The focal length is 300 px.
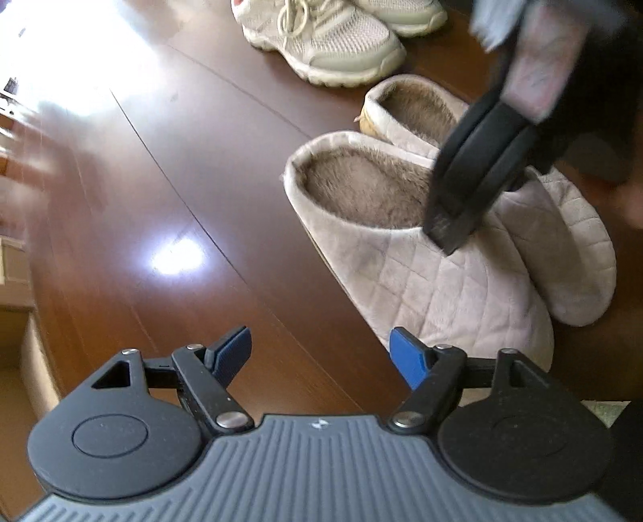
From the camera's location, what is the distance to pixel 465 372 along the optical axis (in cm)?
8.7

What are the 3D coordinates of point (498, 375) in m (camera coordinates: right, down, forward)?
(0.052, 0.032, 0.073)

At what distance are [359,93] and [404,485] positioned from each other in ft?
1.046

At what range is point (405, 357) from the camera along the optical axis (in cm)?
11.7

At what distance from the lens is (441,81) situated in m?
0.257

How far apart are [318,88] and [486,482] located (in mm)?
345

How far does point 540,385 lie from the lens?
65 mm

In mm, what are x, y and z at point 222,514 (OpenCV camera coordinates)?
(-16, 40, 34)

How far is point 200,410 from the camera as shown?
0.213 feet

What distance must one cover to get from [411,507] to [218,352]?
91mm

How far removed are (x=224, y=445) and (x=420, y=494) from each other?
1.49 inches

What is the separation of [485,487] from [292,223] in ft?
0.826

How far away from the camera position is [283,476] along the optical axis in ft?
0.144

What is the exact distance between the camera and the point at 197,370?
84 mm

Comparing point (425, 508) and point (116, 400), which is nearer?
point (425, 508)

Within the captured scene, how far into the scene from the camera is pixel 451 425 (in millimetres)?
55

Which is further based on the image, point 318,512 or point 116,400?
point 116,400

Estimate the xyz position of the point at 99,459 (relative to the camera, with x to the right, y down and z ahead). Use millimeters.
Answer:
(-45, 39, 38)

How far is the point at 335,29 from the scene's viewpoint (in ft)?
0.782

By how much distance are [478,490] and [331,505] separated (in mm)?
27
